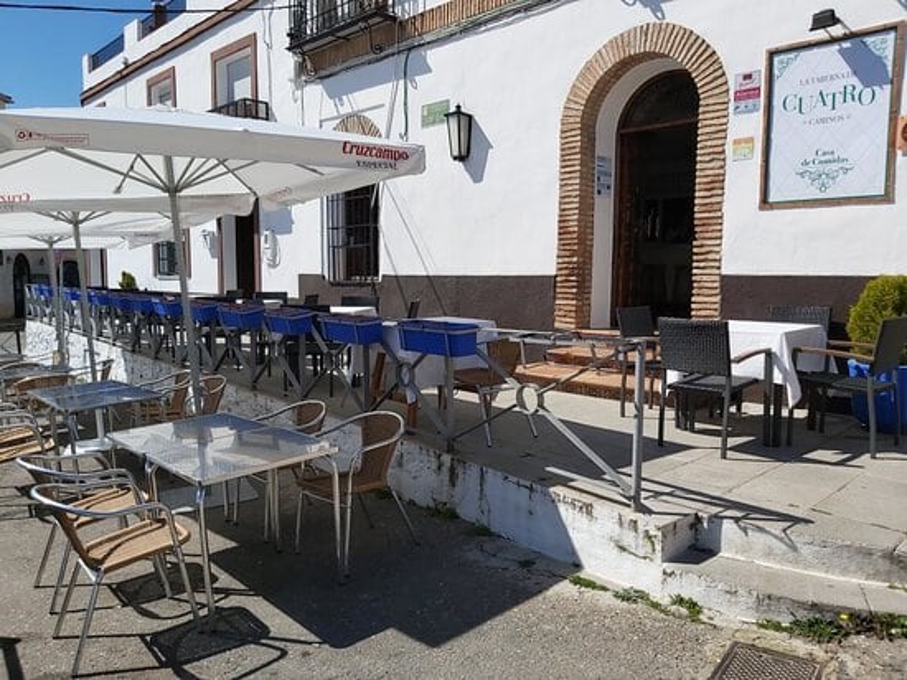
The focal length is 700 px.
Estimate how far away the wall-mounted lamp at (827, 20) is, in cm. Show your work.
Edge pixels: (809, 30), (839, 17)
Real span ~ 25.9 cm
Apparent span = sqrt((839 - 809)**2 + (30 - 17)**2) = 33 px
Depth = focal length * real span / apparent span = 700 * 25.9 / 33 = 549.4 cm
